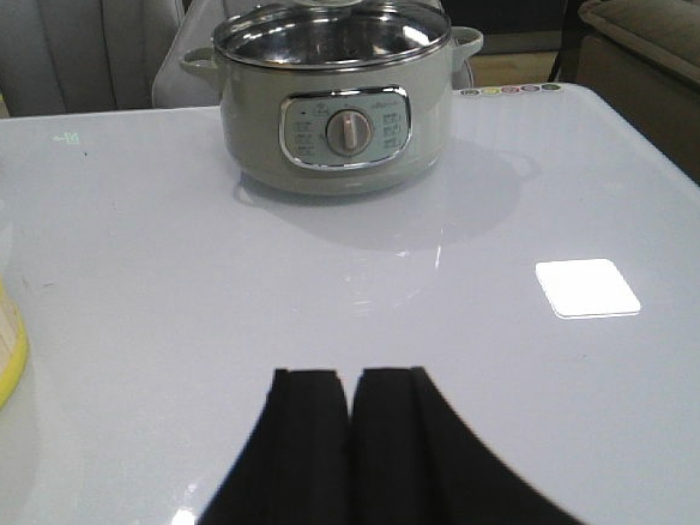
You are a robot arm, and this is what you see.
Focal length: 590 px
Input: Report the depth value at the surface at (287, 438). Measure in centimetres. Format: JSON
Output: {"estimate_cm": 9.3}
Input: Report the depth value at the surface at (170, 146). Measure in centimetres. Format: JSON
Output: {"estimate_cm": 71.5}
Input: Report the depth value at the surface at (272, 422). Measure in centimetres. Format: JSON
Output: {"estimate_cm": 9.7}
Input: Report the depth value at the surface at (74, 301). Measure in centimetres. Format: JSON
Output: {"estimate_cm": 48.4}
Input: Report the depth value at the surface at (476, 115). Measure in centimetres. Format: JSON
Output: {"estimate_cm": 76.0}
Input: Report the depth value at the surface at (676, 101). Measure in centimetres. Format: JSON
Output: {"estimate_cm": 125.2}
